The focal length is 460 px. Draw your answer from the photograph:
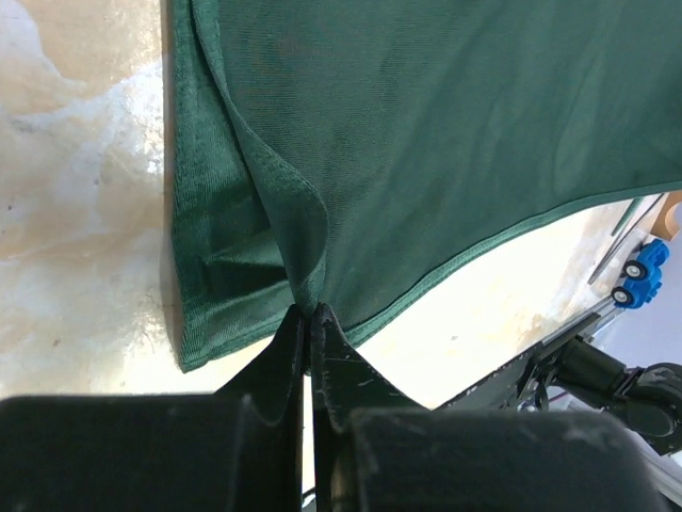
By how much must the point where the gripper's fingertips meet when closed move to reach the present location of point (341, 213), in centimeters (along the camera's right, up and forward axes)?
(1.0, 3.5, 2.1)

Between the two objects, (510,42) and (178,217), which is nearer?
(178,217)

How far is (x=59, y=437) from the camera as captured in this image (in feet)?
0.099

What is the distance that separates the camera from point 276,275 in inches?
6.25

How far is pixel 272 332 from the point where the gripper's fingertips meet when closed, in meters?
0.033

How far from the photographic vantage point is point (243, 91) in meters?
0.122

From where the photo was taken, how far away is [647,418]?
0.482 meters

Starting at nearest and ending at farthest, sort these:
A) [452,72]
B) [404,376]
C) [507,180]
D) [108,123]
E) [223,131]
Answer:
1. [108,123]
2. [223,131]
3. [452,72]
4. [507,180]
5. [404,376]

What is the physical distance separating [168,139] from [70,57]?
0.028 meters

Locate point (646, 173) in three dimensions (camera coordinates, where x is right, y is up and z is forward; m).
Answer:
(0.244, 0.066, 0.382)

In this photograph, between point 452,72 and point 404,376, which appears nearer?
point 452,72

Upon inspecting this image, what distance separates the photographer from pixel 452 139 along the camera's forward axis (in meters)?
0.199

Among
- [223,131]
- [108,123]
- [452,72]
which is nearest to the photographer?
[108,123]

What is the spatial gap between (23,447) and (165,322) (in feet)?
0.376

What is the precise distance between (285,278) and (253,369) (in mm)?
73

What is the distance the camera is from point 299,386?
88 mm

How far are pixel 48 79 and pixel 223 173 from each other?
0.048 meters

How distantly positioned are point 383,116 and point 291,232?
0.178 feet

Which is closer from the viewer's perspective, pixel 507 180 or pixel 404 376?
pixel 507 180

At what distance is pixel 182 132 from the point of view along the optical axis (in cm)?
11.3

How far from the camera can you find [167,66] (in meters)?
0.103

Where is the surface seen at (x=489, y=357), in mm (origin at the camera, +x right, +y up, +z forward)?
(127, -87, 403)

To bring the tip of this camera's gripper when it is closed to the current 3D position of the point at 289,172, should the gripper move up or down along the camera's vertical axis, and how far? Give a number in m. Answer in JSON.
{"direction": "up", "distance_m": 0.045}

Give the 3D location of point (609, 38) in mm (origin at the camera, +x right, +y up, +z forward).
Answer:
(145, 118, 258)

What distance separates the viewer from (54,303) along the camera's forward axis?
0.364ft

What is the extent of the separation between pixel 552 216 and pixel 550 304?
0.572 ft

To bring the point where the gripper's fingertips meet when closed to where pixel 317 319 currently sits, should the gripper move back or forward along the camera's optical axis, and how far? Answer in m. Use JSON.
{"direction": "back", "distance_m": 0.021}
